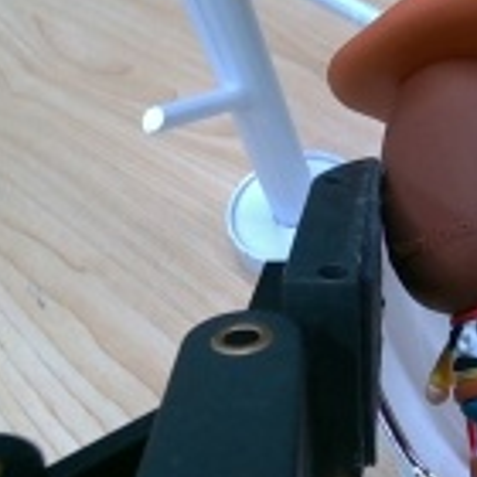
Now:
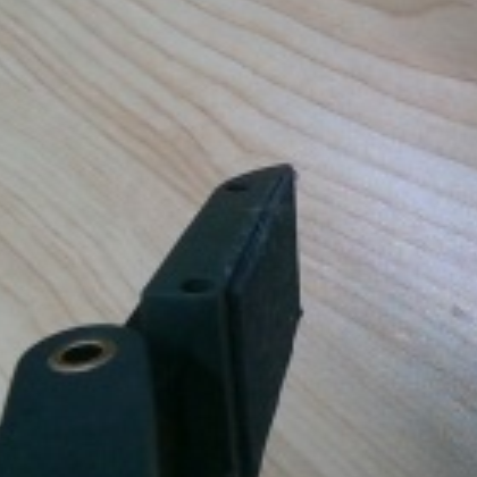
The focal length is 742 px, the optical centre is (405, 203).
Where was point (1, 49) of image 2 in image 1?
out of view
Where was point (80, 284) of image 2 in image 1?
out of view
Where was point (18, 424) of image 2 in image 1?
on the gripper
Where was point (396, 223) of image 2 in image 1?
out of view
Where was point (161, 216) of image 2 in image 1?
out of view
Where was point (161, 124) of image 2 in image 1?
out of view
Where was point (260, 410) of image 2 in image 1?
on the gripper
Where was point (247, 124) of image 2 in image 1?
out of view
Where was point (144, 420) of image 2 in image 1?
on the gripper
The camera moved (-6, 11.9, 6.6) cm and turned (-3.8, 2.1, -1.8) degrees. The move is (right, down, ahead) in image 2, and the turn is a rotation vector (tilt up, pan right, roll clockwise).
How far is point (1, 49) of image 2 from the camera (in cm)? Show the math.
Match in image 1: out of view, so can't triangulate
Estimated depth: about 19.9 cm
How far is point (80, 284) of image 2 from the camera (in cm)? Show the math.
Match in image 1: out of view, so can't triangulate
Estimated depth: about 15.3 cm
